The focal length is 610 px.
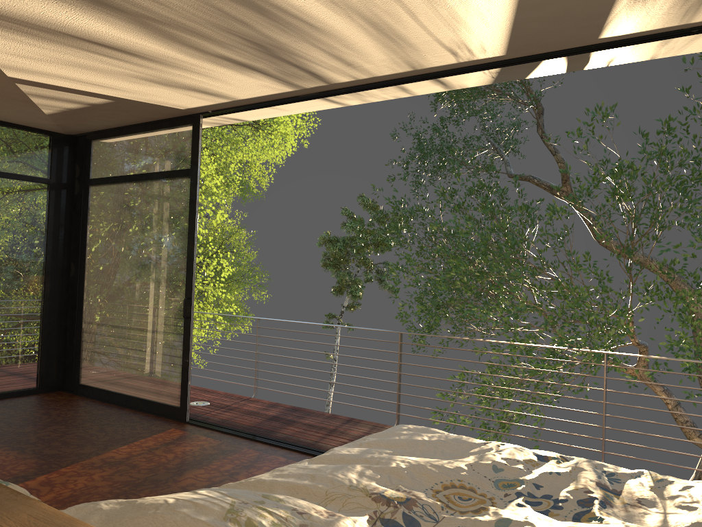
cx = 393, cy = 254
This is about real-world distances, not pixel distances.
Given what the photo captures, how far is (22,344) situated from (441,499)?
520 cm

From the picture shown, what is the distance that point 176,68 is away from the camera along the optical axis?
3275mm

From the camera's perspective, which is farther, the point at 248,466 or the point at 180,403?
the point at 180,403

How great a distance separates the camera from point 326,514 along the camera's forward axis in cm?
158

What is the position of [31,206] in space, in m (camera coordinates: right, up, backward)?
(-3.36, 0.45, -5.64)

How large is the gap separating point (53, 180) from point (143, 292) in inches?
63.5

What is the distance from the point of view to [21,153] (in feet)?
18.2

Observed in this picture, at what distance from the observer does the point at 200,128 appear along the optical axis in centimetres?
491

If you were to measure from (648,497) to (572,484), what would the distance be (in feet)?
0.76

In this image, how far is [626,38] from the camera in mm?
3075

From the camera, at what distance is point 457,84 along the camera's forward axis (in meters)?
4.24

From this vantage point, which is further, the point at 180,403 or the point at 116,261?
the point at 116,261

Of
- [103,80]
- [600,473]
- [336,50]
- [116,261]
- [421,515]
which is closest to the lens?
[421,515]

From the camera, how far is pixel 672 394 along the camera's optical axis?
376 inches

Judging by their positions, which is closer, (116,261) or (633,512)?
(633,512)

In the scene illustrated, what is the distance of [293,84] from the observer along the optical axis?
387 cm

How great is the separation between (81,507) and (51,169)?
206 inches

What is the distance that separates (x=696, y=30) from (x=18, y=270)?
5689 mm

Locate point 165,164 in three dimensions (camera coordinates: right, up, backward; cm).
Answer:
(-193, 76, -514)

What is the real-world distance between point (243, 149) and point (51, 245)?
607 cm

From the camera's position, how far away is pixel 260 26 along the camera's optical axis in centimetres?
255

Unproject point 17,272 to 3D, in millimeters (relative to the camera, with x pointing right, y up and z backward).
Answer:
(-3436, -167, -5538)

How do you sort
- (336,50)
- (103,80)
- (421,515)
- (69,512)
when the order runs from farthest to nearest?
(103,80), (336,50), (421,515), (69,512)
